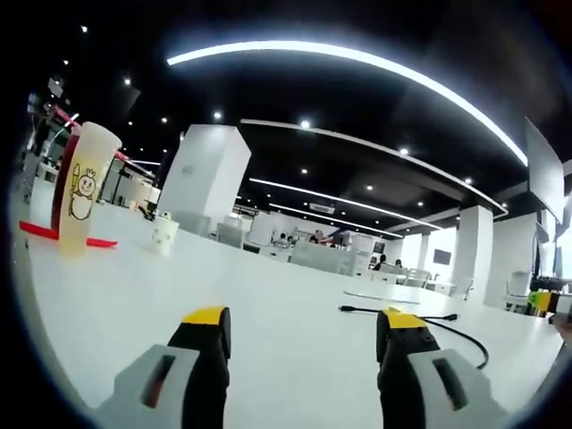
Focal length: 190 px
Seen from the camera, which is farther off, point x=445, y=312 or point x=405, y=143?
point x=405, y=143
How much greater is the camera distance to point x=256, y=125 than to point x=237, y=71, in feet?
4.3 ft
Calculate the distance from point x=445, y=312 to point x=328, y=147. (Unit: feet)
11.7 ft
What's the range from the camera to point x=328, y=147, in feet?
11.6 ft
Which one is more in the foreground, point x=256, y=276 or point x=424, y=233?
point x=256, y=276
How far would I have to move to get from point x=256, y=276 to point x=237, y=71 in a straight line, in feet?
9.5 ft
